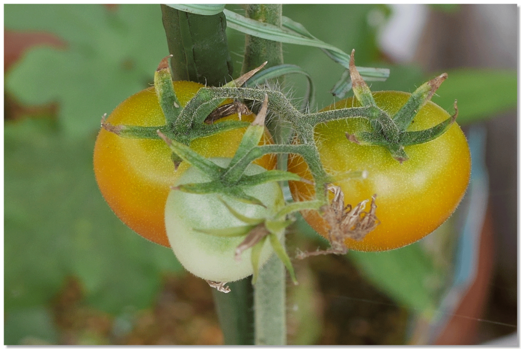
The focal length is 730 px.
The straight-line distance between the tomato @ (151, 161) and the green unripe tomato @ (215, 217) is 0.049 m.
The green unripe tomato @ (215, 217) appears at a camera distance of 0.226 m.
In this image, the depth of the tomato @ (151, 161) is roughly 0.263 m.
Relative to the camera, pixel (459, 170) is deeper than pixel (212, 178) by 0.042 m.
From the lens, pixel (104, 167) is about 0.275 m away.
